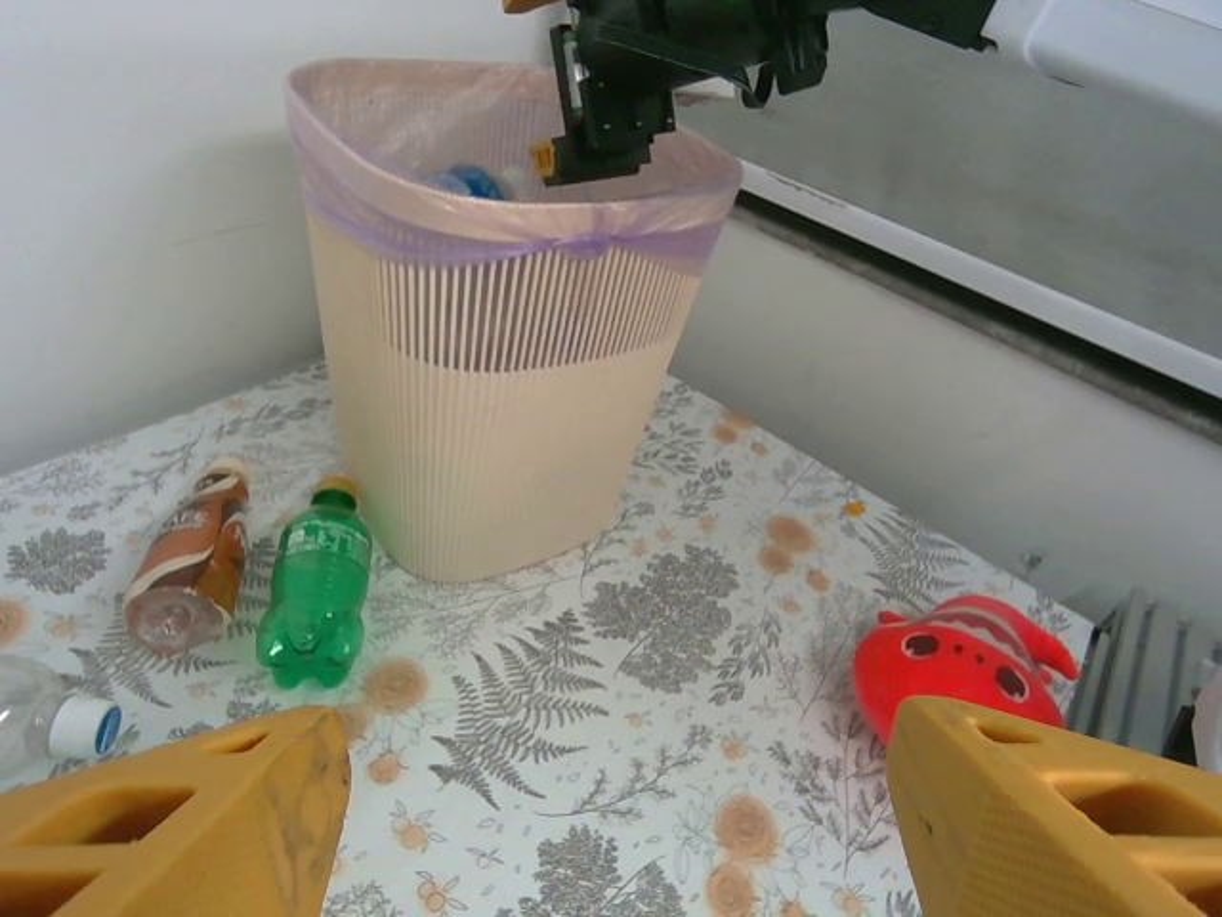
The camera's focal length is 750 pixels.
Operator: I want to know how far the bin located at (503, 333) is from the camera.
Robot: Roughly 40.4 cm
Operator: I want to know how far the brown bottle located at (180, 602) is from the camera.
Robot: Roughly 44.3 cm
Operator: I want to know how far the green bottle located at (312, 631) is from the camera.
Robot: Roughly 44.3 cm
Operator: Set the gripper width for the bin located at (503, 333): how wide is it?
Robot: Roughly 23.7 cm
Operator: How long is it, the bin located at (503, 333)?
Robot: Roughly 36.6 cm
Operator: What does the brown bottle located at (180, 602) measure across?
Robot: Roughly 5.6 cm
